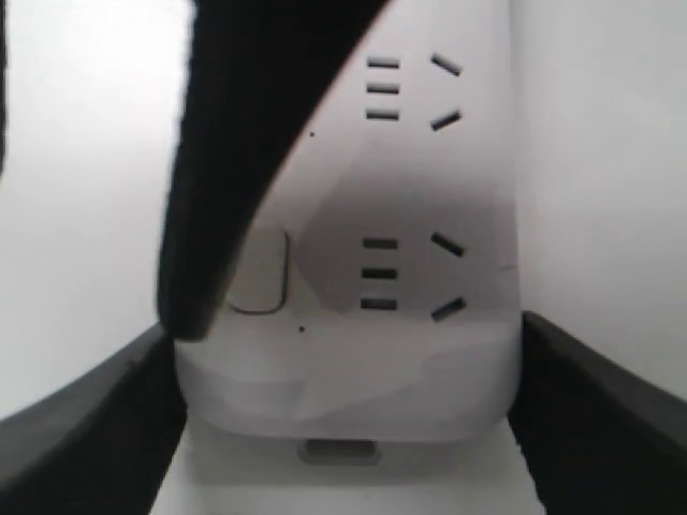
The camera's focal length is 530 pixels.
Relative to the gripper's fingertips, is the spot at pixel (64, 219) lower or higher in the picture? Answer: higher
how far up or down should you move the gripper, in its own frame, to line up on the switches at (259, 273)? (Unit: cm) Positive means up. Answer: 2.8
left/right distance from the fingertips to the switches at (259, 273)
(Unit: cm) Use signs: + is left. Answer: 1.8
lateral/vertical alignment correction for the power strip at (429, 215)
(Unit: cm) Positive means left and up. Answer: [-1.7, 3.7]
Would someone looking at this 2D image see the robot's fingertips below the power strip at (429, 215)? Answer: yes
